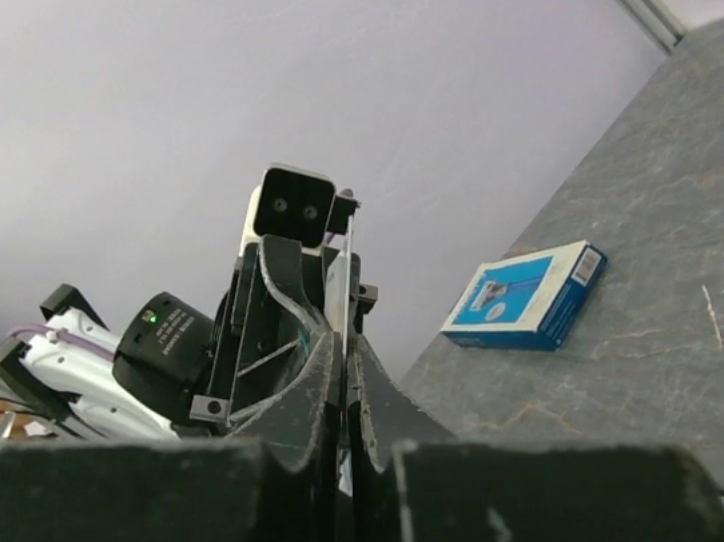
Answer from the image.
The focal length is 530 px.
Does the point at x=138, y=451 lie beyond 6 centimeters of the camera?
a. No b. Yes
a
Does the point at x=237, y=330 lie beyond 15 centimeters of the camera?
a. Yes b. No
a
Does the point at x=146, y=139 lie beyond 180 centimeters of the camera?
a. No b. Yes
a
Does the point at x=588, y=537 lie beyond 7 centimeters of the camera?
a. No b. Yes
a
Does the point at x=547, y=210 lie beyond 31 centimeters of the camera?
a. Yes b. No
a
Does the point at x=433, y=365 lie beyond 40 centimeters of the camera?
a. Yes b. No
a
